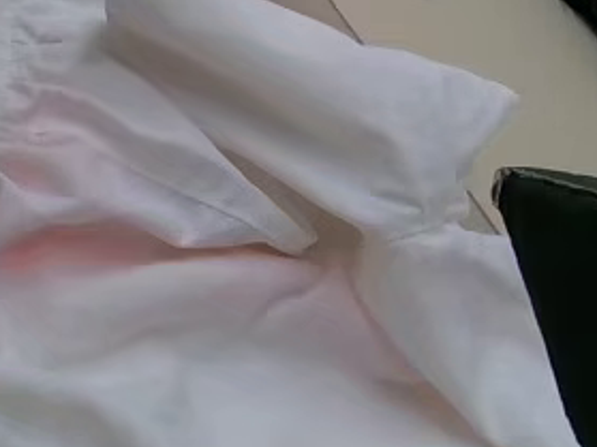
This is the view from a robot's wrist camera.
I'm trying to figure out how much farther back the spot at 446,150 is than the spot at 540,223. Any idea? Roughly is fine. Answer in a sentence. Behind the spot at 540,223, at a greater camera distance, sits the spot at 446,150, by 148 mm.
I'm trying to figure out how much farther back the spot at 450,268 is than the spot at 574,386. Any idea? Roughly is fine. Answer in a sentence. Behind the spot at 574,386, at a greater camera distance, sits the spot at 450,268, by 174 mm.
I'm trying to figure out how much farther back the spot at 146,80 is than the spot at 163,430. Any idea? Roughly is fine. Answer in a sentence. Behind the spot at 163,430, at a greater camera distance, sits the spot at 146,80, by 50 mm.
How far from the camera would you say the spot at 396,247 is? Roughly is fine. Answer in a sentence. The range from the camera to the spot at 396,247 is 265 mm.
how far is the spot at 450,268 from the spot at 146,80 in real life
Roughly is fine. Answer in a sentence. The direct distance between the spot at 146,80 and the spot at 450,268 works out to 112 mm.
